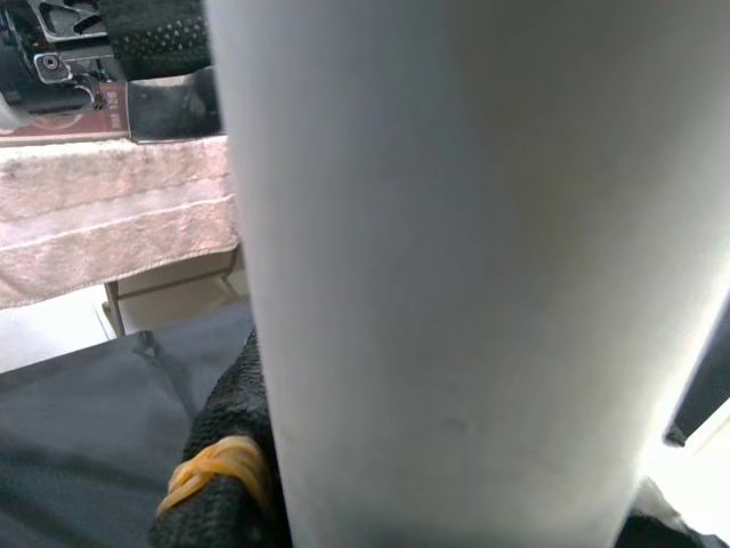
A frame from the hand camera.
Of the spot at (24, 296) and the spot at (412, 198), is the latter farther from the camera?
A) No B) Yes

A)

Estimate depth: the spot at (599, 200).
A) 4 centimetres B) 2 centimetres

A)

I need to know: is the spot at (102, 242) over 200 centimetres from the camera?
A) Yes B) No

B)

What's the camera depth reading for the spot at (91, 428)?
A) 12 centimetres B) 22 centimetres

B)

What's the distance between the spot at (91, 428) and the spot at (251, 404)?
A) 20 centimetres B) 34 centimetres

A)

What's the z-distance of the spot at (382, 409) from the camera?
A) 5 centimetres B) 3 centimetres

A)

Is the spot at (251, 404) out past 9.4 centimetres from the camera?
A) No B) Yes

A)

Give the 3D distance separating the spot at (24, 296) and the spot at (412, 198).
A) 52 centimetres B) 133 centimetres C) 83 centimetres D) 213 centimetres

C)

